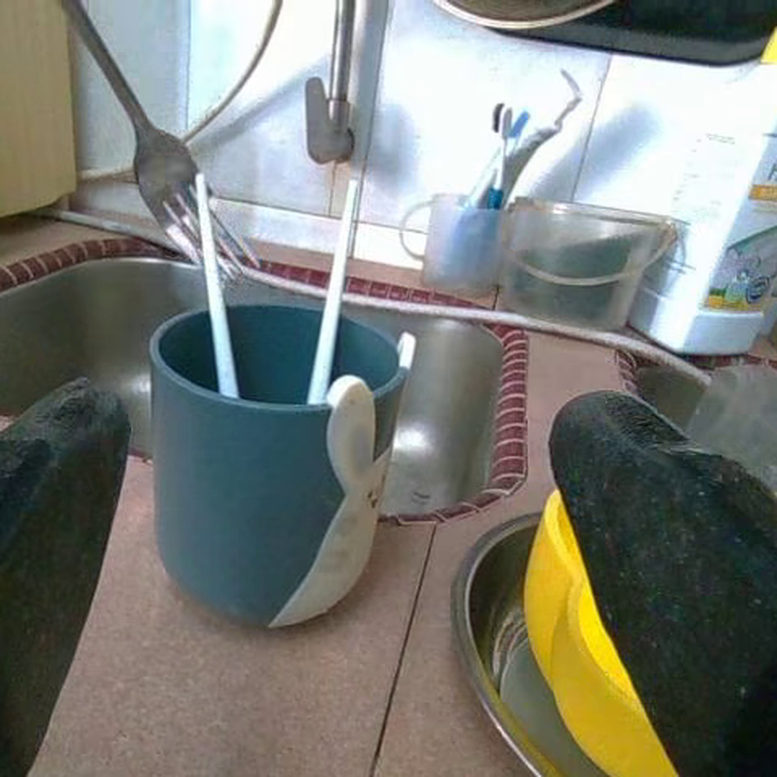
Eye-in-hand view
What size is the cup seen at (263, 463) along its longest edge?
~11.4 cm
With the gripper opened to 10 cm, will the cup seen at (263, 463) fit between the fingers? True or false?
True
Can you tell how far the cup seen at (263, 463) is from the camera?
~18.6 cm
